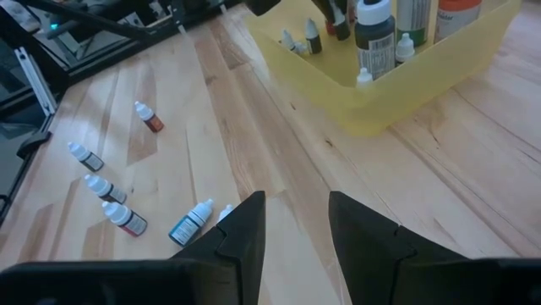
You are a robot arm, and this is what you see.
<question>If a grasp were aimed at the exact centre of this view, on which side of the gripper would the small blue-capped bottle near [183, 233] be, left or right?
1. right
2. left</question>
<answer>2</answer>
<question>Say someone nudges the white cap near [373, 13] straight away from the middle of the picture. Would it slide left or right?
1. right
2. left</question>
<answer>1</answer>
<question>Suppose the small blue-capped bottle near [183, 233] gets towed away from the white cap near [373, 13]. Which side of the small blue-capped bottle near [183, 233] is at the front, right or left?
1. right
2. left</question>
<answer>2</answer>
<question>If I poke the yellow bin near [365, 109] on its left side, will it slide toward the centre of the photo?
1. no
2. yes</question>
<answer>1</answer>
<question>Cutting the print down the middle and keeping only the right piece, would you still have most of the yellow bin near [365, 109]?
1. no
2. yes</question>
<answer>2</answer>
